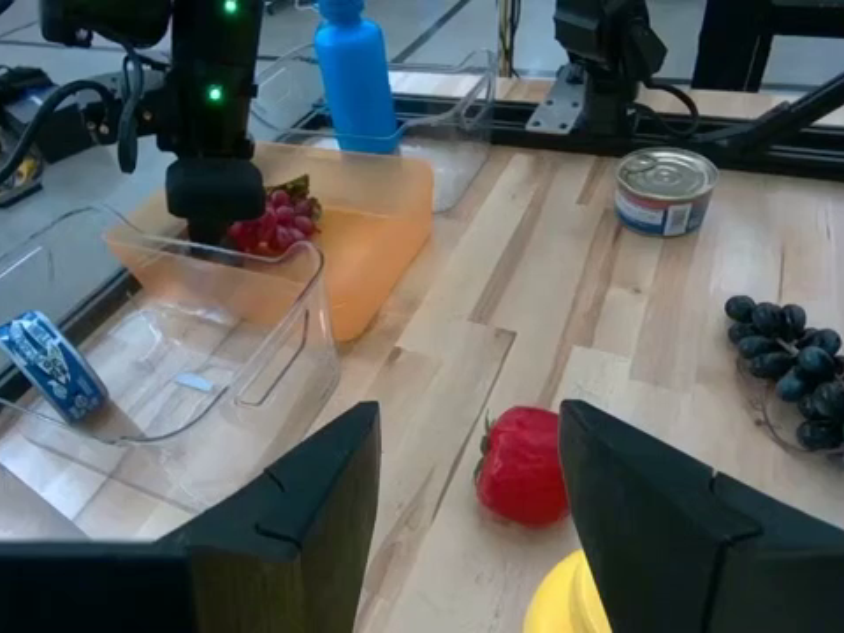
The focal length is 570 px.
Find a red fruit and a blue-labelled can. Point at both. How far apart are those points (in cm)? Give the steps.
Red fruit: pixel (519, 484), depth ≈ 30.7 cm
Blue-labelled can: pixel (55, 368), depth ≈ 38.3 cm
Offset in the image plane ≈ 30.6 cm
Depth offset = 38.3 - 30.7 = 7.6 cm
Distance = √(offset in the image plane² + depth offset²) = √(30.6² + 7.6²) = 31.5 cm
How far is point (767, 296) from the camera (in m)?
0.45
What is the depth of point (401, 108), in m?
0.74
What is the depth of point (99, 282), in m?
0.52
